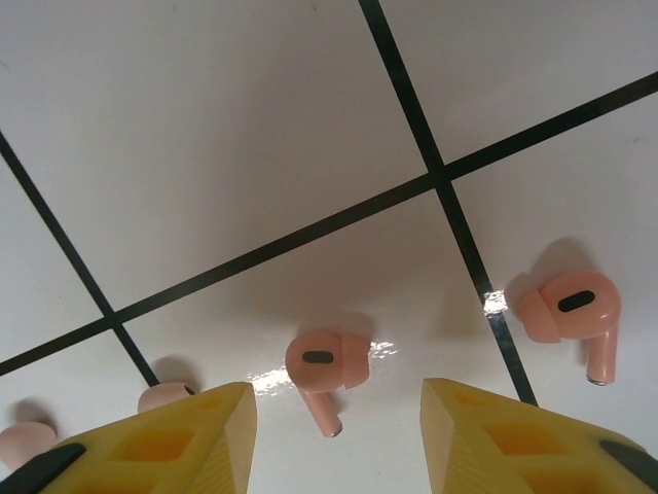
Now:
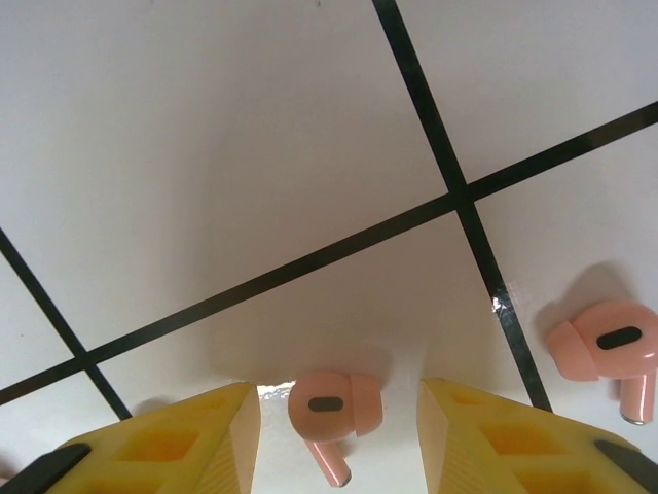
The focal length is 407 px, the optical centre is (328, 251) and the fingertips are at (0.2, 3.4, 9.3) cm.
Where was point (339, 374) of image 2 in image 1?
[331, 334]
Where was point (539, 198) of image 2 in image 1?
[510, 180]
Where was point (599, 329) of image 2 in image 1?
[561, 295]
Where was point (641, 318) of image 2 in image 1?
[595, 283]
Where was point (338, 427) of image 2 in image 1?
[329, 379]
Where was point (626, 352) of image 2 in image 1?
[582, 314]
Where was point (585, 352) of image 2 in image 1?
[549, 317]
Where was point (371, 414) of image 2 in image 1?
[358, 369]
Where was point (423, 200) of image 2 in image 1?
[405, 179]
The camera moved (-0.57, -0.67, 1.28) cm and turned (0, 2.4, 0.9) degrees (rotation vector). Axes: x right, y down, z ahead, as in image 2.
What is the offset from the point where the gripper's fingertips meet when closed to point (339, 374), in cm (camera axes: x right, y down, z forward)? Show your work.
Same point in image 1: (331, 334)
Lens distortion: small
Without the rotation = (331, 334) rotated by (0, -2.4, -0.9) degrees = (315, 334)
Shift in y = 334 - 374 = -40 px
Pixels from centre = 334 - 251 = 83 px
Depth = (focal length × move down - pixels from centre × move ahead) / shift = (407 × (-0.67) - 83 × 1.28) / (-40) = (-272.69 - 106.24) / (-40) = -378.93 / (-40) = 9.5 cm
Right of the camera = (x - centre x) × depth / focal length = (339 - 328) × 9.5 / 407 = 0.3 cm
Down from the camera = (y - centre y) × depth / focal length = (374 - 251) × 9.5 / 407 = 2.9 cm
From the fingertips = (right, down, depth) - fingertips = (0.3, 2.9, 9.5) - (0.2, 3.4, 9.3) = (0.1, -0.5, 0.2) cm
If I closed now, would that point be between the fingertips? yes
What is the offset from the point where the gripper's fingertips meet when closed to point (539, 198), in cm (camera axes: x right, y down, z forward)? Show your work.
Same point in image 1: (510, 180)
Lens distortion: small
Without the rotation = (510, 180) rotated by (0, -2.4, -0.9) degrees = (489, 179)
Shift in x = 489 - 539 = -50 px
Pixels from centre = 489 - 328 = 161 px
Depth = (focal length × move right - pixels from centre × move ahead) / shift = (407 × (-0.57) - 161 × 1.28) / (-50) = (-231.99 - 206.08) / (-50) = -438.07 / (-50) = 8.8 cm
Right of the camera = (x - centre x) × depth / focal length = (539 - 328) × 8.8 / 407 = 4.6 cm
Down from the camera = (y - centre y) × depth / focal length = (198 - 251) × 8.8 / 407 = -1.1 cm
From the fingertips = (right, down, depth) - fingertips = (4.6, -1.1, 8.8) - (0.2, 3.4, 9.3) = (4.4, -4.5, -0.5) cm
If I closed now, would that point be between the fingertips? no
